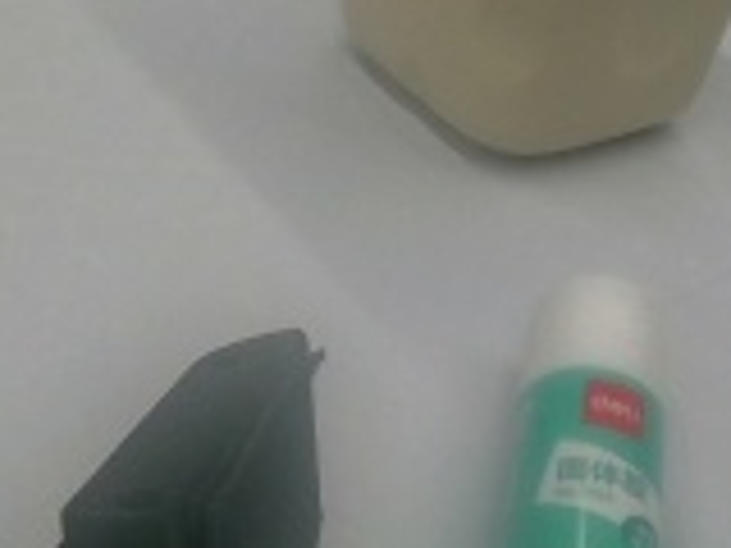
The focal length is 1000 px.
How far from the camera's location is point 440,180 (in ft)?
0.79

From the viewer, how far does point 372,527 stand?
0.526ft

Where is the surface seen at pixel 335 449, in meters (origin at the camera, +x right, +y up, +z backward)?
(-0.005, -0.031, -0.172)

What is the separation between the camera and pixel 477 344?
0.20 m

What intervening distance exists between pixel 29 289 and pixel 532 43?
0.11 meters

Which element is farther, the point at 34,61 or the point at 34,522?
the point at 34,61

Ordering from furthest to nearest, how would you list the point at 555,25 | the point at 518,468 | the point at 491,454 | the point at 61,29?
the point at 61,29, the point at 555,25, the point at 491,454, the point at 518,468

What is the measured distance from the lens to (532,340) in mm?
175

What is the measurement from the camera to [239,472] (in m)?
0.08

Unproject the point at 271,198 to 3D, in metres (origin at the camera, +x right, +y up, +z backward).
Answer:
(-0.019, 0.016, -0.225)

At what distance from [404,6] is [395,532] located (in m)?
0.13

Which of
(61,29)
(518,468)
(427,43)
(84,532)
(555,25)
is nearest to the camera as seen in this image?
(84,532)

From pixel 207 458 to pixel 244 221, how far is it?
0.467 feet

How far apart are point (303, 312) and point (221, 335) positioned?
17 mm

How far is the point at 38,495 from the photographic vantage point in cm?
15.9

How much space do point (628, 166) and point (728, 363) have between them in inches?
2.85

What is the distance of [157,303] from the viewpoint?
19.6cm

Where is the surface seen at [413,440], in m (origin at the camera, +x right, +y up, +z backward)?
(0.009, -0.030, -0.175)

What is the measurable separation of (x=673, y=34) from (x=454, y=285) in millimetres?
85

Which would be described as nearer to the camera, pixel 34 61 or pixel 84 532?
pixel 84 532

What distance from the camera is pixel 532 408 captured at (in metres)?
0.16

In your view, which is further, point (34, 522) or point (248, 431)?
point (34, 522)

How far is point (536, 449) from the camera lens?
14.8 centimetres
